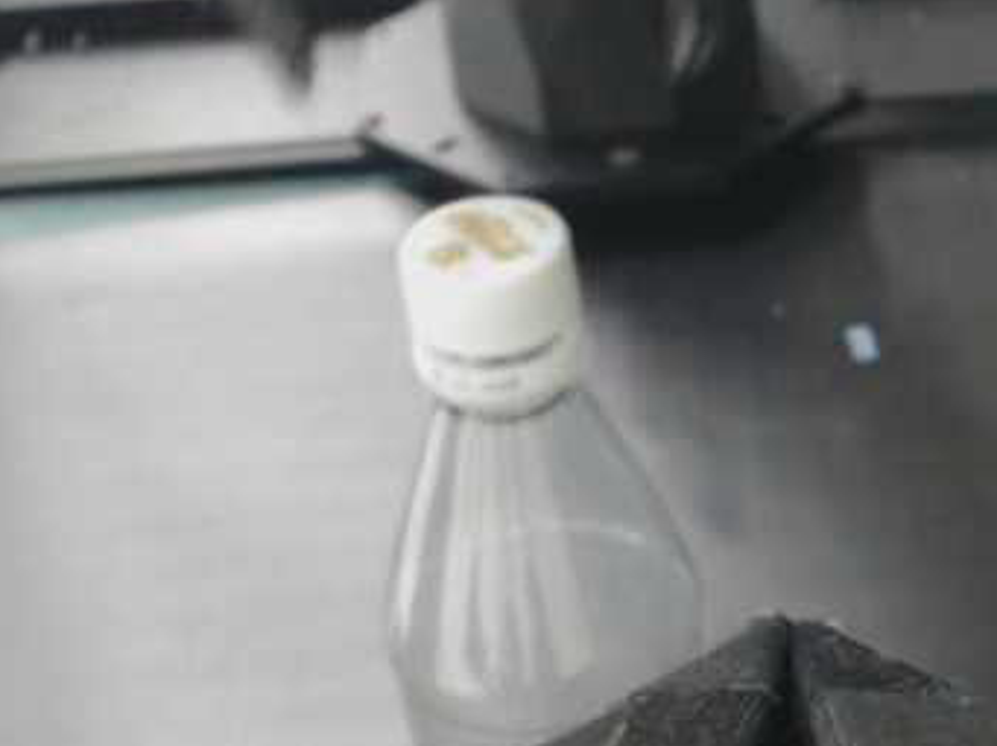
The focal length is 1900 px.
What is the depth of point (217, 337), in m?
0.732
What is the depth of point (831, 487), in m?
0.623
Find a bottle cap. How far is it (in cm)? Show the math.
Pixel: (483, 264)
Endpoints: (476, 200), (510, 414)
Size in pixels = √((510 - 476)² + (414 - 200)²) = 217 px
Physical size ≈ 4.1 cm
Depth = focal length · physical size / size in pixels = 1900 · 4.1 / 217 = 35.9 cm
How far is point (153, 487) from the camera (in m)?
0.659
